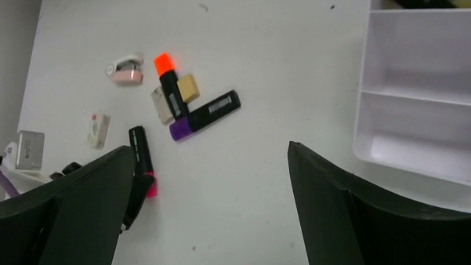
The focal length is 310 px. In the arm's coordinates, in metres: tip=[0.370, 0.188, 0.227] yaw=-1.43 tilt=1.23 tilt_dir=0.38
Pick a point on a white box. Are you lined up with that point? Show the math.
White box: at (432, 53)
Spot straight below the gripper: (328, 175)
Gap right in the image ≈ 0.103 m
Gap up in the image ≈ 0.086 m
Image right, in the arm's axes = (cos(yaw), sin(yaw)) = (cos(-1.43), sin(-1.43)) = (0.140, -0.990)
Image up, in the arm's axes = (-sin(yaw), cos(yaw)) = (0.990, 0.140)
Move = gap right × image right + gap up × image up = 0.103 × (0.140, -0.990) + 0.086 × (0.990, 0.140) = (0.100, -0.090) m
Target = tip + move = (0.370, 0.188) + (0.100, -0.090) = (0.470, 0.098) m
Distance to move = √(0.100² + (-0.090)²) = 0.135 m
Lined up (within 0.02 m)? 0.135 ≥ 0.02, so no
